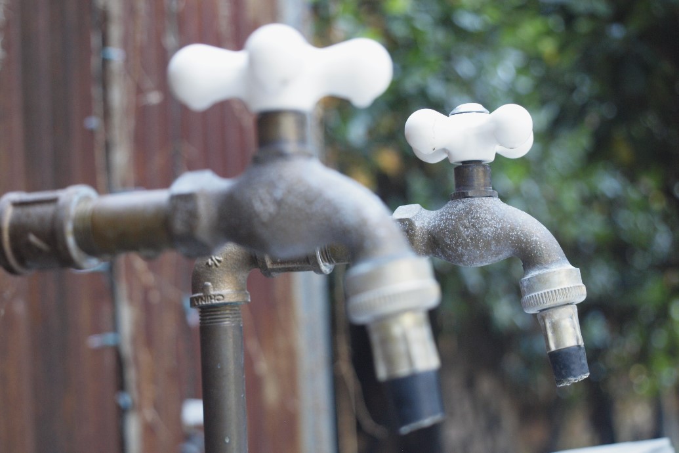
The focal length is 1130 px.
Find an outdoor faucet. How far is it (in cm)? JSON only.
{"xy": [495, 222], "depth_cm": 49.8}
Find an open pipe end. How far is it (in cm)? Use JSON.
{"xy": [415, 400], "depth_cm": 37.7}
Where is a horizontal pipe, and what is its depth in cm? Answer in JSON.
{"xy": [125, 224], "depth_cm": 44.0}
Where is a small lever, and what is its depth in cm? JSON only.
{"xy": [279, 73], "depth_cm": 39.9}
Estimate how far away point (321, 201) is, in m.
0.407
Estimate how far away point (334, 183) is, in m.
0.411
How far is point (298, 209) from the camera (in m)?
0.409
